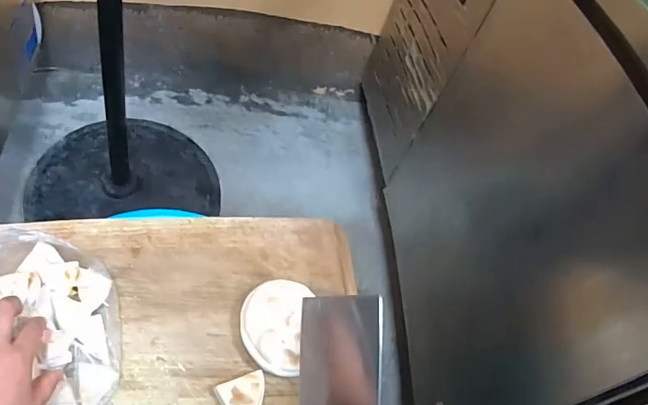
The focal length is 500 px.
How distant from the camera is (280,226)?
64.7cm

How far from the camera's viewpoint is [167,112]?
1185 millimetres

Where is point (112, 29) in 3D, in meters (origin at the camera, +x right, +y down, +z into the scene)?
(-0.294, -0.271, 0.669)

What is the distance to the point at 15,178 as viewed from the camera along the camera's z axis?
0.946m

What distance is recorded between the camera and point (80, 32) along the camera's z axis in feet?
3.522

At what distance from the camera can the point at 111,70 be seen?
2.390 feet

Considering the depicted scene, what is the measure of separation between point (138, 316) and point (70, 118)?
0.792 m

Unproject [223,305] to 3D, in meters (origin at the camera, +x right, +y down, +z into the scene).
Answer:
(-0.115, 0.117, 0.558)

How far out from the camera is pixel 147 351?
499 millimetres

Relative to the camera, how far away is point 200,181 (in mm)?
1079

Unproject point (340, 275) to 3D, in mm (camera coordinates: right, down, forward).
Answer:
(21, 92, 633)

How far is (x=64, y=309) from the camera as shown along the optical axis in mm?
468

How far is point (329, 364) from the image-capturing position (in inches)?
17.06

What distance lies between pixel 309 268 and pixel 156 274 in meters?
0.189

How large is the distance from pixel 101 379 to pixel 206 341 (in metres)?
0.127

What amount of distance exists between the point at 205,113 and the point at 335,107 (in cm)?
36.7

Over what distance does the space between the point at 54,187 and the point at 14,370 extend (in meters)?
0.713
